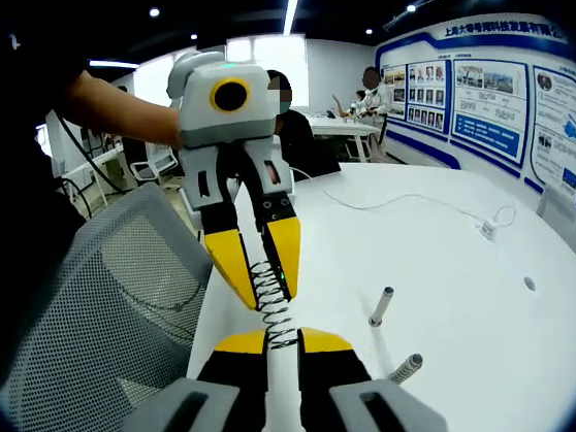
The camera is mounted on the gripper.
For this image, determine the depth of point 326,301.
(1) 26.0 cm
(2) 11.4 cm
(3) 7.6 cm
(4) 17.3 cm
1
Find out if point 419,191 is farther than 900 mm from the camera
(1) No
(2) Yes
1
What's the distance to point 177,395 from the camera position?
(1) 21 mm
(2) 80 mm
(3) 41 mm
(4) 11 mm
3
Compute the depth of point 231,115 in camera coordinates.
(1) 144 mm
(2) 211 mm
1
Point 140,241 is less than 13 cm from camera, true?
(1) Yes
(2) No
2
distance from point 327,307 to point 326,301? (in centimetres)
1.0 cm
